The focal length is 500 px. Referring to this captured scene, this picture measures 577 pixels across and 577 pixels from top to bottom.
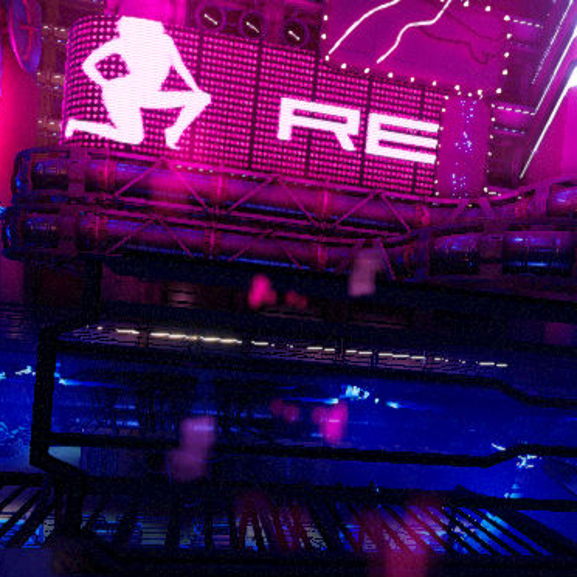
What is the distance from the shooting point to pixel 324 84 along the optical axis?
26257 millimetres

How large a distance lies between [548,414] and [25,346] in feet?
51.8

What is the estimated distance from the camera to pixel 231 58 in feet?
84.0

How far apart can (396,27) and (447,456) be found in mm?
28895

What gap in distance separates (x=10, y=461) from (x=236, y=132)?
78.5 feet

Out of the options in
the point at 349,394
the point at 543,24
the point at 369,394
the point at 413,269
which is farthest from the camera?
the point at 543,24

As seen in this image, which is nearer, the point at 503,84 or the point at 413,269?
the point at 413,269

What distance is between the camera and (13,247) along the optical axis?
76.2 ft

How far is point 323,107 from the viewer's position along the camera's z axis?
2616 centimetres

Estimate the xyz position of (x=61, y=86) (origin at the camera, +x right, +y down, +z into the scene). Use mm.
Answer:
(-23086, -20080, 53444)

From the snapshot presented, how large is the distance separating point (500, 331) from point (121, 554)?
29.7 metres

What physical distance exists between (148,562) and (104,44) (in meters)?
27.4

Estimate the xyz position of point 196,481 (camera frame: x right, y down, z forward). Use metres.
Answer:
(-0.81, 1.71, 4.18)

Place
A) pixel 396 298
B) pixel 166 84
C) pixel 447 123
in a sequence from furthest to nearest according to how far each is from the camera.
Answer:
pixel 447 123
pixel 166 84
pixel 396 298

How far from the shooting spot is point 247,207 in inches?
953

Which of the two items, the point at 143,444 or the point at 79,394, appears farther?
the point at 79,394

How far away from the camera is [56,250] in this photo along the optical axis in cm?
2215

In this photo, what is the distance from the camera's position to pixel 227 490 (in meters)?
1.95

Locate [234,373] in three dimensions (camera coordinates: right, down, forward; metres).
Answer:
(-1.48, 2.40, 13.50)

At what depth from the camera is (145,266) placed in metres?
1.92

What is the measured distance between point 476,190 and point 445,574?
90.2 ft

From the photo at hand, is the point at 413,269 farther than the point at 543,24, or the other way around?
the point at 543,24

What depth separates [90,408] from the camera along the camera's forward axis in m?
14.8
